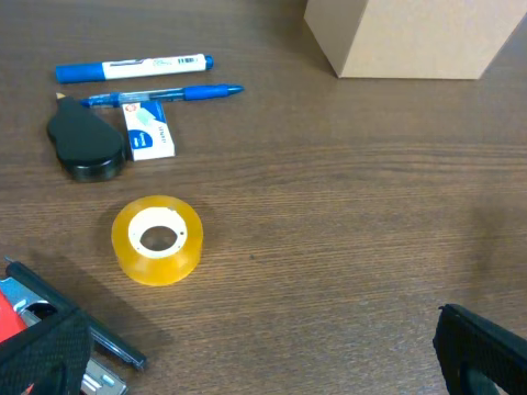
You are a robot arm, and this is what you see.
Project the fingertip-to-blue pen at (204, 92) vector onto the approach axis: how long is it, in centimetres? Tell me briefly. 25.9 cm forward.
Before grasping the box at (388, 38), should you move the gripper right? True or false? true
How far does the hand need to go straight ahead to be even with the box at (388, 38), in centimetres? Tell me briefly. Looks like 32.4 cm.
aim check on the blue pen at (204, 92), tolerance 3.9 cm
True or false? false
